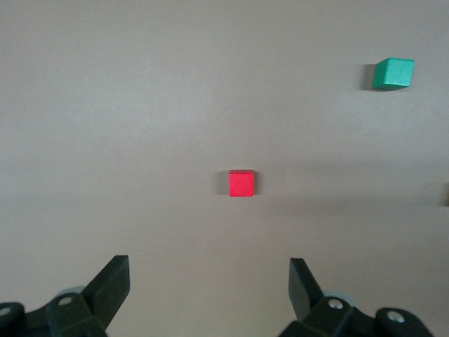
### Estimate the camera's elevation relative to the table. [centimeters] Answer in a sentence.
The camera is at 60.1 cm.

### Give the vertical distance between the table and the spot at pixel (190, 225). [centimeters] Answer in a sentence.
It's 0.0 cm up.

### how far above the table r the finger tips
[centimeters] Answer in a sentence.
The drop is 44.8 cm.

